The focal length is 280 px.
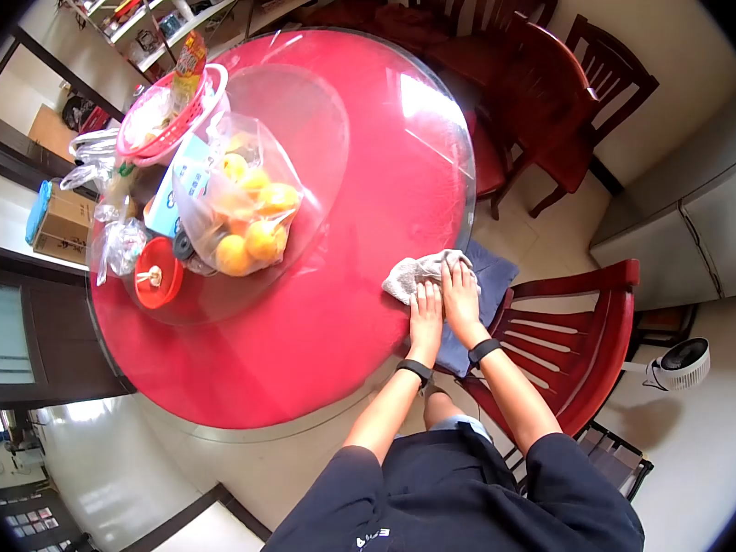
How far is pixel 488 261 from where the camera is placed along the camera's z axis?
810mm

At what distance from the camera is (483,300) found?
81.3cm

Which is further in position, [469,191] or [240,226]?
[469,191]

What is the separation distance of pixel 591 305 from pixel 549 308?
0.455ft

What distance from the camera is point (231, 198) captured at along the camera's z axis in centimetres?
42.7

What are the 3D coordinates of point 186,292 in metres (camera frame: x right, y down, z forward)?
(-0.460, 0.040, 0.616)

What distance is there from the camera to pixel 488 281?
31.74 inches

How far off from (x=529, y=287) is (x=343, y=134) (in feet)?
2.129

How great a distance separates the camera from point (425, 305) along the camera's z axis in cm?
53.0

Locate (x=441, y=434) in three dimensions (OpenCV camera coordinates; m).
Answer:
(0.155, 0.334, 0.517)

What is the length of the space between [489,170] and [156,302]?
1.199 m

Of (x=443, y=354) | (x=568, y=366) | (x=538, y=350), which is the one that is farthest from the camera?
(x=443, y=354)

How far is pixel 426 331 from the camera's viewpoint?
50.8 cm

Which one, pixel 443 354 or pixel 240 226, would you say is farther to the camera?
pixel 443 354

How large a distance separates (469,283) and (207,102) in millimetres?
771

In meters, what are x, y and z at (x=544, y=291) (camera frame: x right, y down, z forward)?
(0.465, 0.039, 0.646)

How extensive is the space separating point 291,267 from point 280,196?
0.524 feet

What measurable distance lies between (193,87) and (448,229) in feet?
2.365

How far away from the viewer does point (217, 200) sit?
412 mm

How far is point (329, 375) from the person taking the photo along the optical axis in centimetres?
55.4

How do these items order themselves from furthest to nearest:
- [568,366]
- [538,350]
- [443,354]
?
[443,354] > [538,350] > [568,366]

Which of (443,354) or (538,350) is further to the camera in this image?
(443,354)

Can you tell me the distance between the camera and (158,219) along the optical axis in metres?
0.470
